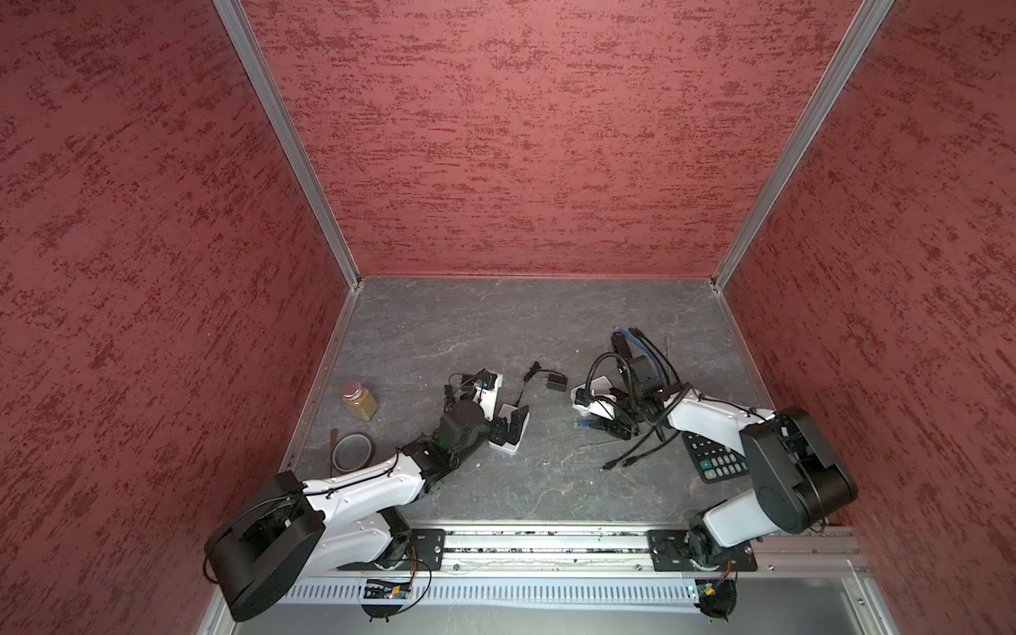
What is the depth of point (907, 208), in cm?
67.5
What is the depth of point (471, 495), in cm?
82.3
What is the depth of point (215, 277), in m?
0.707
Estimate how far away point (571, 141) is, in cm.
92.1
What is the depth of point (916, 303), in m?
0.658
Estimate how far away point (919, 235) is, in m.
0.652
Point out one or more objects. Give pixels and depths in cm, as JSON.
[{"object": "blue ethernet cable", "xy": [623, 332], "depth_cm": 109.8}]
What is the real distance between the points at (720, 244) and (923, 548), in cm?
81.4
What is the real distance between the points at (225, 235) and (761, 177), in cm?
124.8
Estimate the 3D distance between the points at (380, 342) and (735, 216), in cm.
107.4
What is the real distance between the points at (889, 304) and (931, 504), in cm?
33.8
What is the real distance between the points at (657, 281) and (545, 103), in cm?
66.0
